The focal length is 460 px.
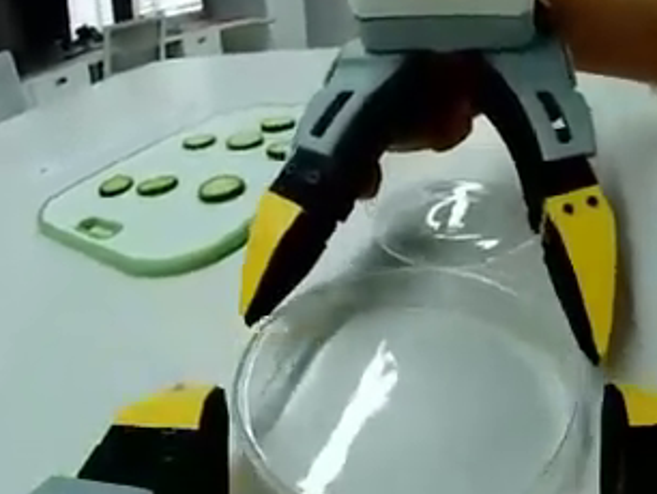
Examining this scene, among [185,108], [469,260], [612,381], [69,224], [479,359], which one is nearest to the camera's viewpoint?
[612,381]

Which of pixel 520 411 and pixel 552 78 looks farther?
pixel 552 78

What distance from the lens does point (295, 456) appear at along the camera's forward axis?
0.129 metres

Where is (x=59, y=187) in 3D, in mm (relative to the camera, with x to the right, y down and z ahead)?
(-248, -41, 360)

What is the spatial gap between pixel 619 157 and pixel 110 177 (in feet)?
1.317

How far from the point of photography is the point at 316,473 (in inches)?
4.85

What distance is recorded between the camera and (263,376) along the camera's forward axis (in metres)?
0.160

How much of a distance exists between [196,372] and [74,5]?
18.511 feet

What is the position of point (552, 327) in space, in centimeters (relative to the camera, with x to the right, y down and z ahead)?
(8.3, 3.3, 15.6)

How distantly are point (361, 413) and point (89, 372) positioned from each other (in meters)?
0.113

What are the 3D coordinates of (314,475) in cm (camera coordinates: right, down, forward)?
(-0.7, 6.8, 12.3)

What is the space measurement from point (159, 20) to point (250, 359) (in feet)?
9.208

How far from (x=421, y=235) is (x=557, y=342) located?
0.096m

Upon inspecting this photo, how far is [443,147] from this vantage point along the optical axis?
0.222m

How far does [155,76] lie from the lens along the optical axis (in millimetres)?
933

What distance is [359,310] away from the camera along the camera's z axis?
0.186 metres

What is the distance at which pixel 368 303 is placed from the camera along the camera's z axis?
0.618 feet

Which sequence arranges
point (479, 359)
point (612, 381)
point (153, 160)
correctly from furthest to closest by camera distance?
point (153, 160)
point (479, 359)
point (612, 381)

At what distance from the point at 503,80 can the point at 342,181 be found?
0.246ft

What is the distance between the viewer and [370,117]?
0.178 meters

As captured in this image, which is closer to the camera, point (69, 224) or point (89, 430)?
point (89, 430)

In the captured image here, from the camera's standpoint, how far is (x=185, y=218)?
0.267 meters

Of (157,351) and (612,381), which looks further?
(157,351)
